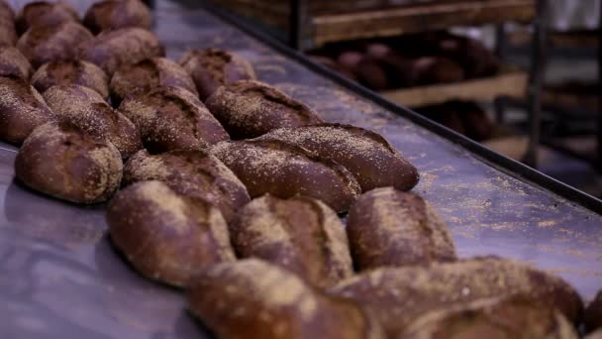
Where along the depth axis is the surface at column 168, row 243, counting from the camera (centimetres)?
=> 136.9 centimetres
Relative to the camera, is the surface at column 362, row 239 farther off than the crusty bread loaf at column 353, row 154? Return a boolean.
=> false
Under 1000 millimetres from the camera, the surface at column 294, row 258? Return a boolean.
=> false
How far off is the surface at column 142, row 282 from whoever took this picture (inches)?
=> 54.2 inches
